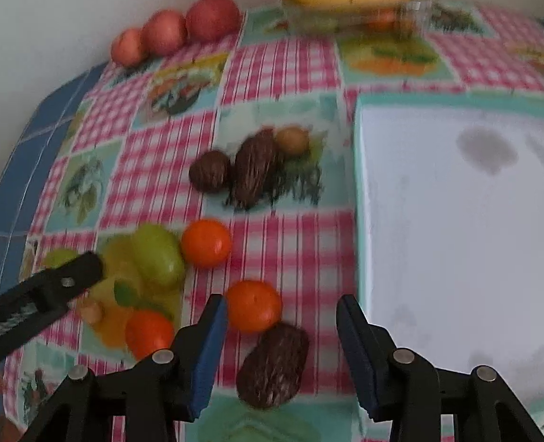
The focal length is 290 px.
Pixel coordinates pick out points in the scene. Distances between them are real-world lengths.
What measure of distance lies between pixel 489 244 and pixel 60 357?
0.389 m

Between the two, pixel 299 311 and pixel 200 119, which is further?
pixel 200 119

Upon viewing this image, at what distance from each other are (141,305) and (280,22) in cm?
39.5

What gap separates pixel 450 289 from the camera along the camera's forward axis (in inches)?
6.24

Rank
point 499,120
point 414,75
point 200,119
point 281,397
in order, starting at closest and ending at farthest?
point 281,397 → point 499,120 → point 414,75 → point 200,119

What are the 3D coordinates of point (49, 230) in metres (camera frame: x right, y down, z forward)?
(-0.284, 0.011, 0.291)

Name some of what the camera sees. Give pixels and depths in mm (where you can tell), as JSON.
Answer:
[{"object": "orange", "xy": [254, 305], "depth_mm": 165}, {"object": "clear plastic box", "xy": [376, 13]}, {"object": "dark brown fruit", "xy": [274, 365], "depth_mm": 148}]

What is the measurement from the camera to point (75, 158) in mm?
333

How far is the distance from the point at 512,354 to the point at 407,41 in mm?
328

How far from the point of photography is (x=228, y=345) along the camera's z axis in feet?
0.607

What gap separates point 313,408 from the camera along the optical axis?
153 millimetres

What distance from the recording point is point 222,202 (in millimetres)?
235

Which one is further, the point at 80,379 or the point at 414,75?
the point at 414,75

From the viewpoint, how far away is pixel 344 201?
0.679 feet

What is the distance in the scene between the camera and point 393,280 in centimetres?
17.2

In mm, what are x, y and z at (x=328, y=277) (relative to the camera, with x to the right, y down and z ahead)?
(38, 37, 188)

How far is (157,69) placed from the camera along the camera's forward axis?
1.204 ft

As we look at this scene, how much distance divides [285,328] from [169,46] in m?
0.416
